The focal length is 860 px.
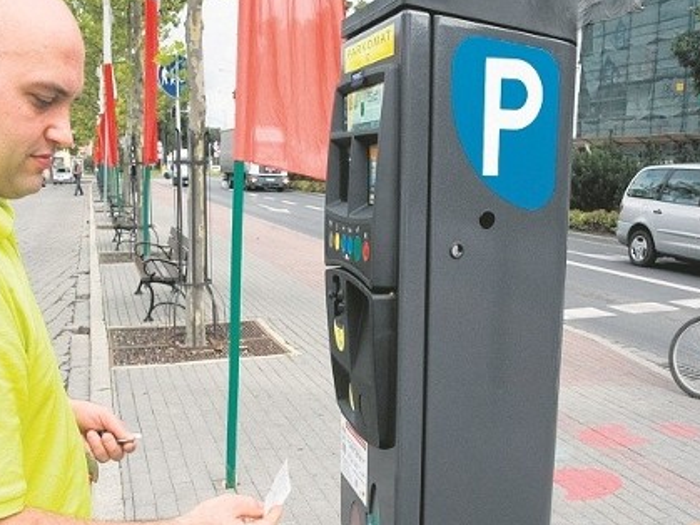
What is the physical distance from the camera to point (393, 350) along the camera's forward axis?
1.88 meters

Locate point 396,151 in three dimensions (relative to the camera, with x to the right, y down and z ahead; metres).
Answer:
(0.10, -0.23, 1.81)

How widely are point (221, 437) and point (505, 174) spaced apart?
13.3 feet

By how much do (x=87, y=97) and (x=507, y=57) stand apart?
1871 inches

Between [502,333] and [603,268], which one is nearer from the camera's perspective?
[502,333]

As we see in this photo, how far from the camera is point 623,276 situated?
45.2 ft

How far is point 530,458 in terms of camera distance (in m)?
2.00

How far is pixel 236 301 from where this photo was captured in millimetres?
4458

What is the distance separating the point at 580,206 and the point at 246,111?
2033 centimetres

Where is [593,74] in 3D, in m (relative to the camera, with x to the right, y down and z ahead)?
(9.63, -7.40, 34.97)

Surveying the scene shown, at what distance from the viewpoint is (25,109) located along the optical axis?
1.30 m

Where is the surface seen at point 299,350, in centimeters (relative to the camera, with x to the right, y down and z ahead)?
(-47, 83, 808)

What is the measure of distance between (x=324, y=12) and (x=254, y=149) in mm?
797

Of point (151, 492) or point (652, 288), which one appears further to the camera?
point (652, 288)

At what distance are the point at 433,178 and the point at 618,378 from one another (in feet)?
19.7

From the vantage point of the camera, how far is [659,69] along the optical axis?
103 feet

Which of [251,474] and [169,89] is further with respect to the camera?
[169,89]

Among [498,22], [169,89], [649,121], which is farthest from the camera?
[649,121]

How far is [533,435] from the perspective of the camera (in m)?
2.00

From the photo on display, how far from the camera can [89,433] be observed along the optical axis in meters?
1.92

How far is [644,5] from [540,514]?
33287mm

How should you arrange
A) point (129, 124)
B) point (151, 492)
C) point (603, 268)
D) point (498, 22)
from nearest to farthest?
1. point (498, 22)
2. point (151, 492)
3. point (603, 268)
4. point (129, 124)

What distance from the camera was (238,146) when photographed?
176 inches
